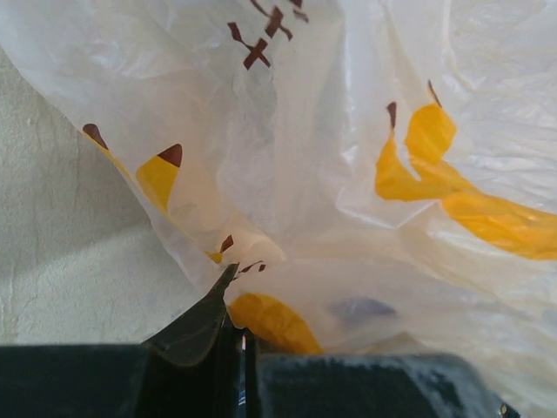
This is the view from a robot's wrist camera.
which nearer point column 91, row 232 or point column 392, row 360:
Point column 392, row 360
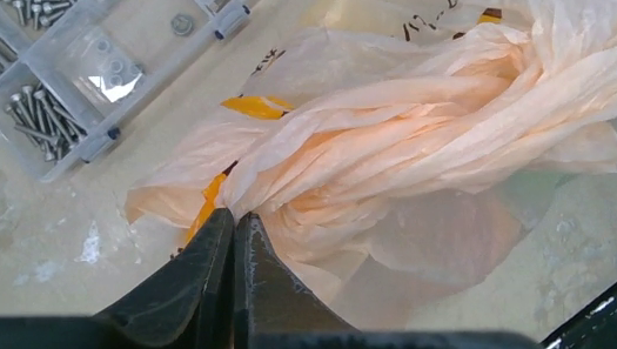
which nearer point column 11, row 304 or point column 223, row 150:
Point column 223, row 150
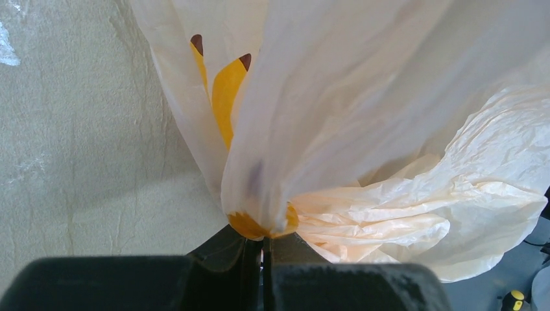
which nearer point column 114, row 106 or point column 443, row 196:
Point column 114, row 106
